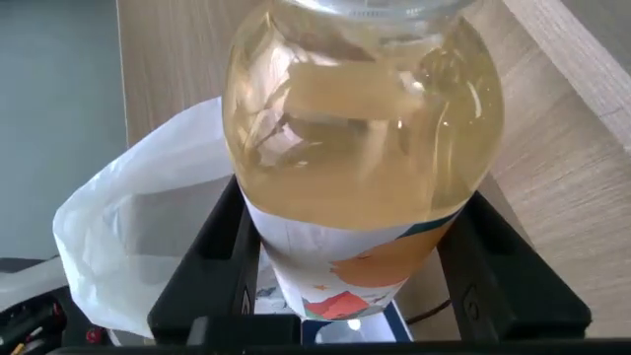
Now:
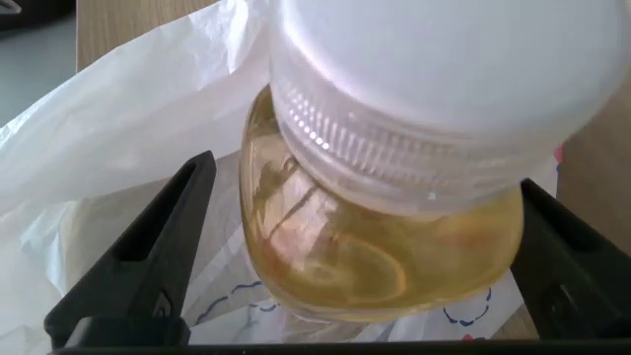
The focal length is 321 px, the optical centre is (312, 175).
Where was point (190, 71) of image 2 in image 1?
[213, 130]
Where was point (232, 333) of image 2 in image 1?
hidden
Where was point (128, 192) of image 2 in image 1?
[165, 192]
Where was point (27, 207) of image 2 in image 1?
[111, 196]
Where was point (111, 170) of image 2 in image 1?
[160, 179]
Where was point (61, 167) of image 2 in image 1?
[135, 176]
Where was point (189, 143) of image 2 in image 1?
[205, 167]
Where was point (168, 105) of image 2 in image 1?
[197, 145]
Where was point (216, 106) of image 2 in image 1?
[224, 148]
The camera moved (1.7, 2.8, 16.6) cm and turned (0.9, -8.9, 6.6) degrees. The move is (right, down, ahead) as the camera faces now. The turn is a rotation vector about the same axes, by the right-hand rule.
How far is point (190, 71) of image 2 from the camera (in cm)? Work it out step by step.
Same point in image 1: (213, 130)
Lens distortion: small
With the camera's turn undone = (213, 130) rotated by (-0.9, 8.9, -6.6) degrees = (262, 145)
Shift in y = 145 - 71 = 74 px
Pixels from centre = 145 - 175 = -30 px
Depth = (focal length · move down - pixels from centre · move ahead) / shift = (321 · 2.8 - (-30) · 16.6) / 74 = (898.8 - (-498)) / 74 = 1396.8 / 74 = 18.9 cm
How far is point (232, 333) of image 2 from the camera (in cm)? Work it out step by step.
Same point in image 1: hidden, so can't triangulate
Depth ≈ 16.6 cm
